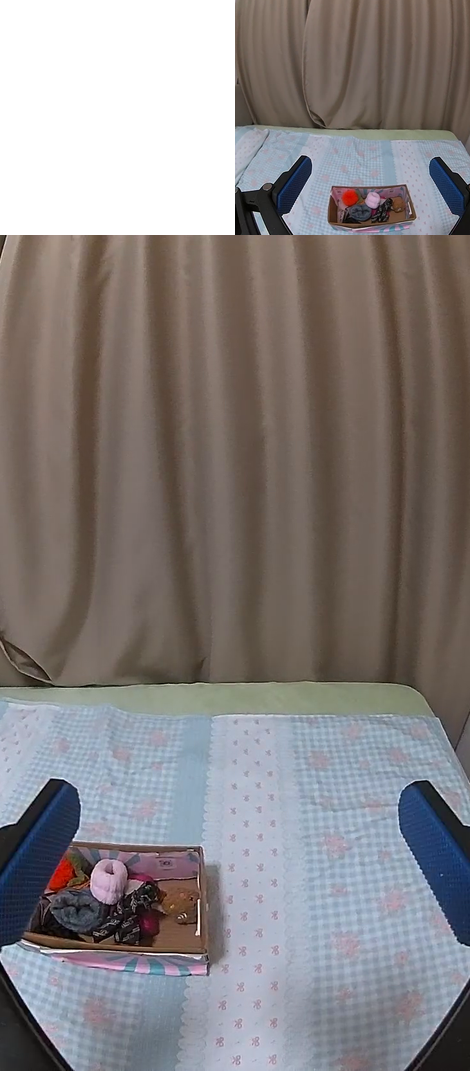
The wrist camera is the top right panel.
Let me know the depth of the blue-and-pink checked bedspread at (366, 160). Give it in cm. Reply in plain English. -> The estimated depth of the blue-and-pink checked bedspread at (366, 160) from the camera is 77.7 cm.
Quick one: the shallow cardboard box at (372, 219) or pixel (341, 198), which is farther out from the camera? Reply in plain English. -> For pixel (341, 198) versus the shallow cardboard box at (372, 219), the deeper object is pixel (341, 198).
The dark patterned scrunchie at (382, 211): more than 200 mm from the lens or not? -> yes
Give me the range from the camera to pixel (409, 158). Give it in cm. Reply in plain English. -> The range from the camera to pixel (409, 158) is 75.0 cm.
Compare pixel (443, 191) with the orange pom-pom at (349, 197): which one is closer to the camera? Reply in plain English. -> Between pixel (443, 191) and the orange pom-pom at (349, 197), the lens is nearest to pixel (443, 191).
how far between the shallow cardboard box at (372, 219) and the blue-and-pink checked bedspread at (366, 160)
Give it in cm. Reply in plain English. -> The shallow cardboard box at (372, 219) and the blue-and-pink checked bedspread at (366, 160) sit about 39.2 cm from each other.
